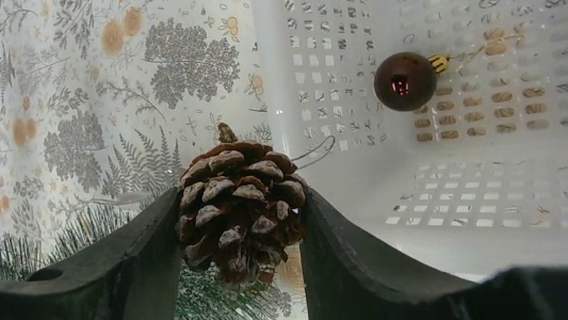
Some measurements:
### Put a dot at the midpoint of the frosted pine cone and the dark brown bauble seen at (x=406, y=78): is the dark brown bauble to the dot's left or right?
Right

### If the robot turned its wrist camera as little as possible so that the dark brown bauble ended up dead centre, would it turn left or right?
Right

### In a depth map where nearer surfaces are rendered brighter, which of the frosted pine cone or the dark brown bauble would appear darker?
The dark brown bauble

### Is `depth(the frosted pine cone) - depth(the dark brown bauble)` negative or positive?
Negative

